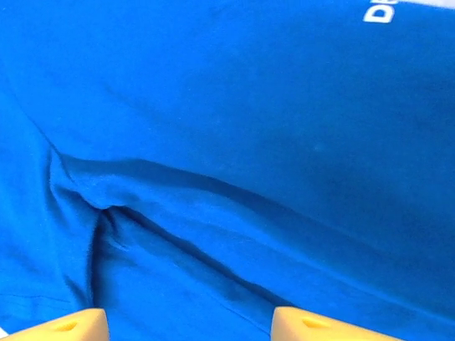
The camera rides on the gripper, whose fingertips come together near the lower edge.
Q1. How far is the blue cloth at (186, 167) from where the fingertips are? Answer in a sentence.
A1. It's 3.1 inches.

